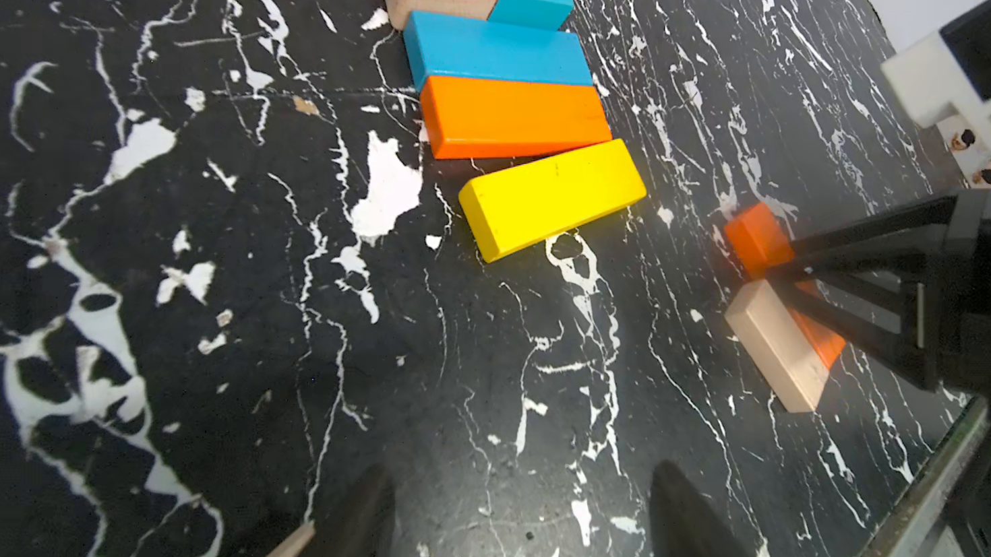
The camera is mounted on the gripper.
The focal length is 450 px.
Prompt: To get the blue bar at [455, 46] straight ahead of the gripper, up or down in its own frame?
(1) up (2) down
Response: (1) up

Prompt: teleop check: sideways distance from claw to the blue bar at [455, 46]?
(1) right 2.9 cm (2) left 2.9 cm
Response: (2) left 2.9 cm

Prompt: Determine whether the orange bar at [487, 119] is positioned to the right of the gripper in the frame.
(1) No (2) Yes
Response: (1) No

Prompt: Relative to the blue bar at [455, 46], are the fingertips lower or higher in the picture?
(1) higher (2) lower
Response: (2) lower

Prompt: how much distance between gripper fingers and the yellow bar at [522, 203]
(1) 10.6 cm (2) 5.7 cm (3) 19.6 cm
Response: (1) 10.6 cm

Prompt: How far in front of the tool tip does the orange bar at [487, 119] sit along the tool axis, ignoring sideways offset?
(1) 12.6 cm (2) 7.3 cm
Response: (1) 12.6 cm

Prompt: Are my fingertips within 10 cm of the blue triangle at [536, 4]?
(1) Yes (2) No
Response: (2) No

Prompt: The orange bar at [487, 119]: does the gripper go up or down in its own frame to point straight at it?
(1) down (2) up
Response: (2) up

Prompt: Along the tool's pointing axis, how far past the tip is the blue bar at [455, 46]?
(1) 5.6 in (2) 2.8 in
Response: (1) 5.6 in

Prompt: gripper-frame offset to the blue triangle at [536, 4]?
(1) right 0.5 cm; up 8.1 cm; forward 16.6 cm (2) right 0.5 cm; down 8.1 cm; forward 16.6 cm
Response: (1) right 0.5 cm; up 8.1 cm; forward 16.6 cm

